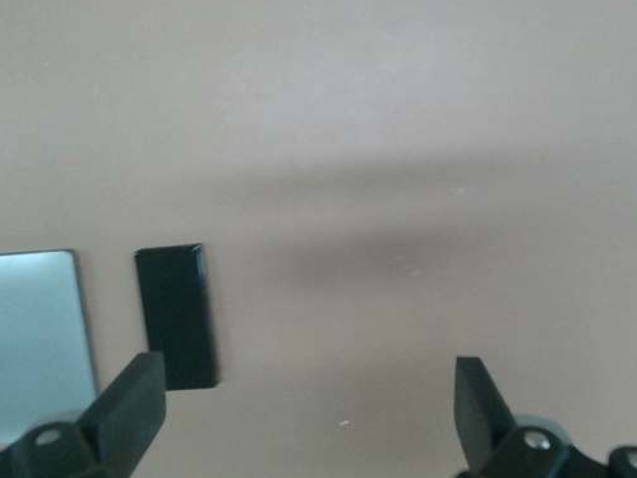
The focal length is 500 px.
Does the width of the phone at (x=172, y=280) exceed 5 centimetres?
yes
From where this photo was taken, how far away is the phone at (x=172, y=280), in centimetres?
The camera is 52.7 centimetres from the phone at (x=172, y=280).
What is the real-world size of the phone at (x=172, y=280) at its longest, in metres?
0.163 metres, roughly.
